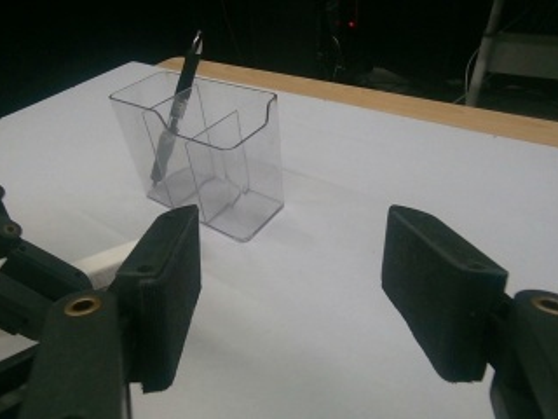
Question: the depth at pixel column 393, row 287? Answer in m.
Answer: ~0.098 metres

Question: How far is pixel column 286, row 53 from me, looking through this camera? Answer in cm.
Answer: ~158.0 centimetres

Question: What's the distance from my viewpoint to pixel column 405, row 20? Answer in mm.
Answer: ~1895 millimetres

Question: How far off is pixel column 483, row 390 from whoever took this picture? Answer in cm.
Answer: ~20.7 centimetres

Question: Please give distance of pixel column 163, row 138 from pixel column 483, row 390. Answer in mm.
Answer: ~255 millimetres

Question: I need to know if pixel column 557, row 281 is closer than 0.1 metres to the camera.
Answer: Nope

